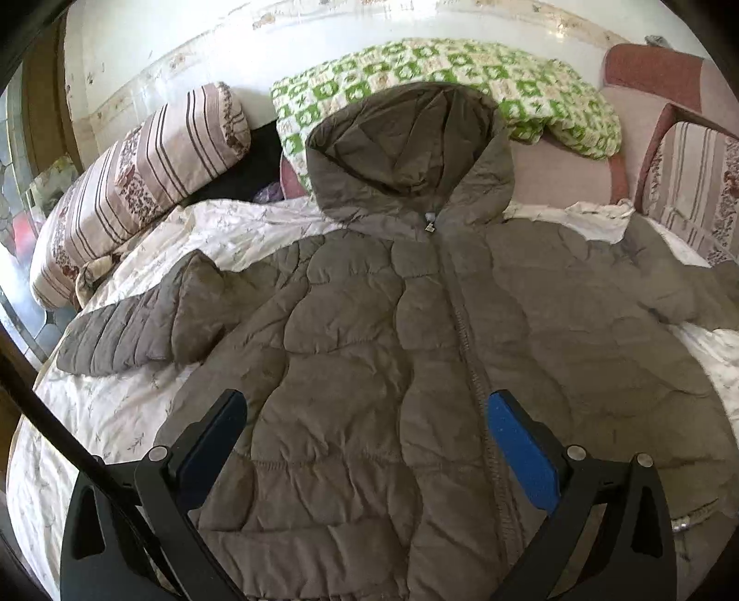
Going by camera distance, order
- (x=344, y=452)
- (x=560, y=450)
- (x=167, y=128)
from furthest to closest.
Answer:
(x=167, y=128), (x=344, y=452), (x=560, y=450)

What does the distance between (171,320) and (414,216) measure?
1.107 feet

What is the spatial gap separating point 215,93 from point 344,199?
427 millimetres

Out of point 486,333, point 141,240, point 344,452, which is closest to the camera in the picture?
point 344,452

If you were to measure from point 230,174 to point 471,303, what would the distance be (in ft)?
1.842

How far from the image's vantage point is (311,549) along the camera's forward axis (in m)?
0.116

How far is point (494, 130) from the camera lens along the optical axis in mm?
301

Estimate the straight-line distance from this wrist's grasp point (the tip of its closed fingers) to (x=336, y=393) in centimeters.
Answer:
7.5

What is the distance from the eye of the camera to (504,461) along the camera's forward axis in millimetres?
147

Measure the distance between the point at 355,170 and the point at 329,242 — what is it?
4.22 inches

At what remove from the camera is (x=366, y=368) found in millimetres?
215

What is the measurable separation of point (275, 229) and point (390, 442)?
0.420 m

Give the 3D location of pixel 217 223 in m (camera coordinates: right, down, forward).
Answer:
(-0.303, -0.173, 0.498)

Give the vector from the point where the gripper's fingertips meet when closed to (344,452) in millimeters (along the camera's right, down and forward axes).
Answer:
(-15, 56, 32)

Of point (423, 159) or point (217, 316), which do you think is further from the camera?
point (423, 159)

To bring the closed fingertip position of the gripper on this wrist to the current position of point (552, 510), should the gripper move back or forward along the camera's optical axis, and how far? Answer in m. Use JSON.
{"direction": "back", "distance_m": 0.081}

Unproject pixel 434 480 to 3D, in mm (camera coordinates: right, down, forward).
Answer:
(40, 102, 145)

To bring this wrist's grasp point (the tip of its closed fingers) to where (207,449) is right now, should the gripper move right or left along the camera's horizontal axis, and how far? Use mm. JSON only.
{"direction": "left", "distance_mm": 51}

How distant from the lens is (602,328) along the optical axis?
0.203 metres

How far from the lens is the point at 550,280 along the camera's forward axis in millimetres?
266

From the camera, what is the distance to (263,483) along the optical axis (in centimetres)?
14.9

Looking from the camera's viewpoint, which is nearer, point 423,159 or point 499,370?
point 499,370

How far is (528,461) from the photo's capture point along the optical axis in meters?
0.070

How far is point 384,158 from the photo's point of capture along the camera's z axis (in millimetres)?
342

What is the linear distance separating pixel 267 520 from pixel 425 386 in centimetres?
14.4

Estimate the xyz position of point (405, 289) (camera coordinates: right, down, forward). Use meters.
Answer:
(0.039, -0.020, 0.288)
